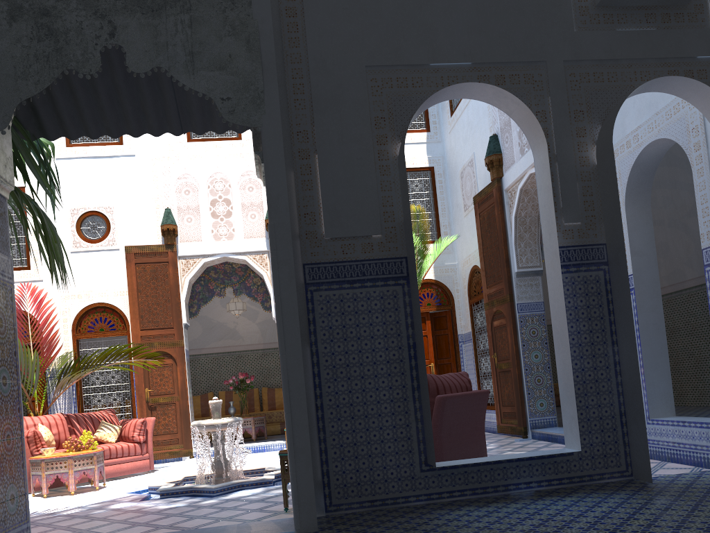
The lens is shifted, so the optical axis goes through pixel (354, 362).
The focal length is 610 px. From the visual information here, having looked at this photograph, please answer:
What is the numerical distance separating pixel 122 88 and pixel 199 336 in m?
6.51

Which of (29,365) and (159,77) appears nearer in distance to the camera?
(159,77)

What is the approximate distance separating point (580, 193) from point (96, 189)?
6025mm

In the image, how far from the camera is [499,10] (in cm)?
286

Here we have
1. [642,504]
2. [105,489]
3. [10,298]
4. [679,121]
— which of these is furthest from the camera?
[105,489]

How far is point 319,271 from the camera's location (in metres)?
2.69

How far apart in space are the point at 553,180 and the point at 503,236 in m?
3.02

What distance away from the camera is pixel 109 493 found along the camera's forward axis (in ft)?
15.6

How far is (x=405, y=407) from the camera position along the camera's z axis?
270cm

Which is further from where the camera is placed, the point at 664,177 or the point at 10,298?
the point at 664,177

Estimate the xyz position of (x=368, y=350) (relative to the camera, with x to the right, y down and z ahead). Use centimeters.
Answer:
(6, -5, 270)

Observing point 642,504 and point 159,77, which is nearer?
point 642,504

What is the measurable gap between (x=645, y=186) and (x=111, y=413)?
526 centimetres

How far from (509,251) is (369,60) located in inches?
134

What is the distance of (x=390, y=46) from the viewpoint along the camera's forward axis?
2788mm

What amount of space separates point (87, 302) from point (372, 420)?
17.9 feet

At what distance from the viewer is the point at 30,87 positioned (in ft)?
7.60

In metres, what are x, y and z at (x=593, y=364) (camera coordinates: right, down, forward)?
(1.11, 0.01, 2.82)

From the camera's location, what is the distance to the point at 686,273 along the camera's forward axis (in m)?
6.78

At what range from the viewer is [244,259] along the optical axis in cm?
729

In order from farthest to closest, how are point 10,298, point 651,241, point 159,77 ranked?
point 651,241 > point 159,77 > point 10,298

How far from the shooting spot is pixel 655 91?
293 centimetres

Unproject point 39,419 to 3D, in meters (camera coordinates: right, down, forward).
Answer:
(-2.96, 0.53, 5.70)
